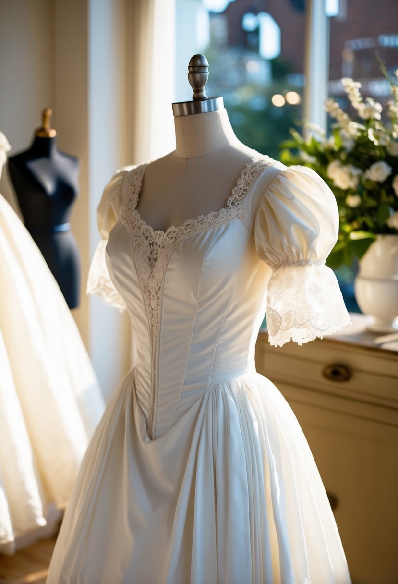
How much distance separates the camera from the flower bouquet?
A: 2.4 m B: 3.4 m C: 4.9 m D: 1.6 m
Answer:
A
So how far is the dress form at (50, 204) from the flower bouquet at (356, 166)?
A: 1.9 m B: 4.0 m C: 0.4 m D: 0.9 m
Answer:
D
Could you check which is nearer to the camera, the lace sleeve cuff at (303, 303) or the dress form at (50, 204)?
A: the lace sleeve cuff B: the dress form
Answer:
A
Between the puff sleeve at (300, 257) and the lace sleeve cuff at (303, 303), how far is it?
A: 0.7 m B: 0.4 m C: 0.2 m D: 0.1 m
Answer:
D
Measure the straight-line distance from the point at (195, 214) to the point at (367, 491).
A: 2.0 m B: 4.2 m C: 0.9 m D: 9.0 m
Answer:
C
Depth reading at the puff sleeve at (300, 257)?
A: 1.1 m B: 1.7 m
Answer:
B
